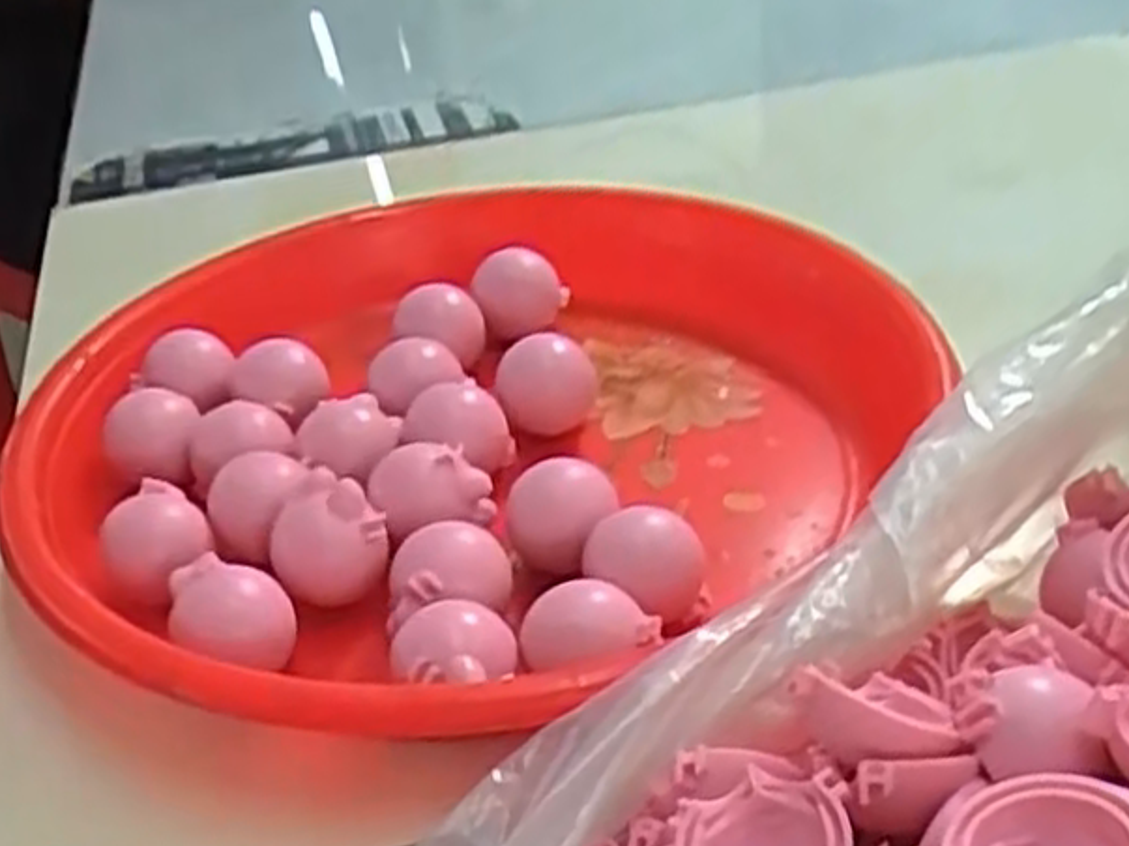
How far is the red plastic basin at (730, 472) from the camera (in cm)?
37.8
